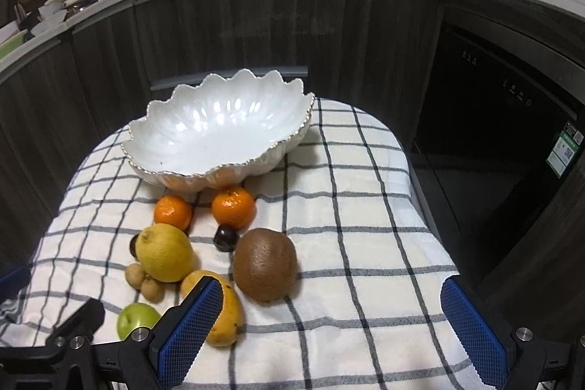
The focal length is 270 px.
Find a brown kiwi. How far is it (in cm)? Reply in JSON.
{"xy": [264, 264], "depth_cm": 20.2}
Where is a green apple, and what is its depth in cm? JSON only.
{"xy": [138, 314], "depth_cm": 15.6}
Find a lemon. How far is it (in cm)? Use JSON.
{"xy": [164, 250], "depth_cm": 19.2}
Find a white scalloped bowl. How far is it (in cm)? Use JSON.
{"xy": [219, 132], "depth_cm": 39.5}
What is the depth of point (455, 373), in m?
0.177
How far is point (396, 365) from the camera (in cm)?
18.6
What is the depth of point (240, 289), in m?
0.228
